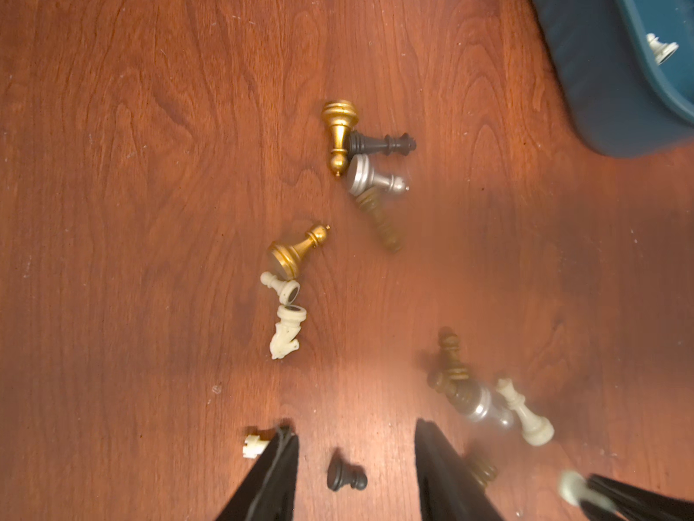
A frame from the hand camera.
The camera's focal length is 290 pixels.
Q1. pointing at the black pawn at pixel x=344, y=474: required horizontal and vertical move
Tell me briefly.
A1. 10 mm left and 97 mm down in the gripper's frame.

Q2. Report fingertip-to-gold pawn at pixel x=341, y=118 range. Tell me briefly.
A2. Roughly 170 mm.

Q3. How far forward, along the gripper's axis, is the black pawn at pixel x=344, y=474 from the tips of the jaws? Tell me briefly.
A3. Estimated 40 mm.

